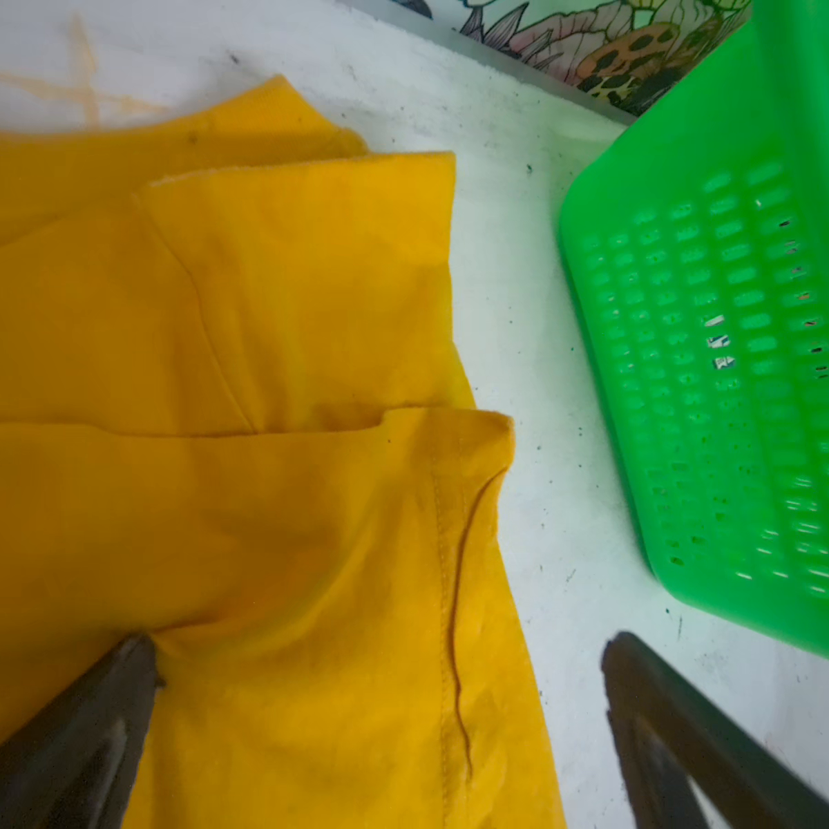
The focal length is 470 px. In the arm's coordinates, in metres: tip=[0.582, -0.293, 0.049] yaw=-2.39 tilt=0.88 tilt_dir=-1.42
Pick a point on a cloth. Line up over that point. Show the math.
Cloth: at (104, 404)
Spot straight below the gripper: (319, 641)
Gap right in the image: about -0.051 m
Gap up in the image: about 0.050 m
Image right, in the arm's axes = (cos(yaw), sin(yaw)) = (cos(-2.39), sin(-2.39)) = (-0.731, -0.683)
Image up, in the arm's axes = (-sin(yaw), cos(yaw)) = (0.683, -0.731)
Move = gap right * image right + gap up * image up = -0.051 * (-0.731, -0.683) + 0.050 * (0.683, -0.731) = (0.071, -0.002) m
Goal = tip + move = (0.582, -0.293) + (0.071, -0.002) = (0.653, -0.295) m
Length of the move = sqrt(0.071^2 + (-0.002)^2) = 0.071 m
Lined up to begin with (within 0.02 m)? 0.071 >= 0.02, so no
